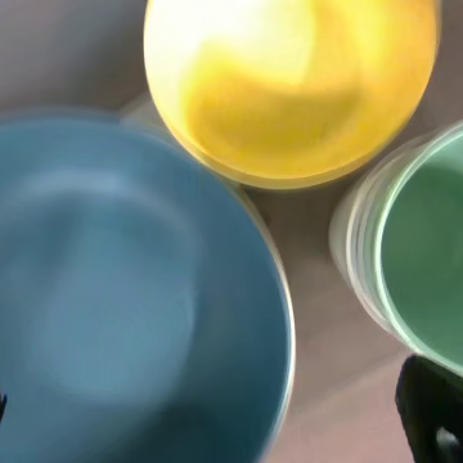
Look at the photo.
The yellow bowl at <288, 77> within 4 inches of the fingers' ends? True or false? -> false
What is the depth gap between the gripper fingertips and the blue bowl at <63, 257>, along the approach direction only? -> 5.1 inches
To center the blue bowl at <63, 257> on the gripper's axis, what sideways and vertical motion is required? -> left by 3.0 inches / down by 1.6 inches
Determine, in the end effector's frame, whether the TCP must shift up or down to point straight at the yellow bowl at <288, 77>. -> up
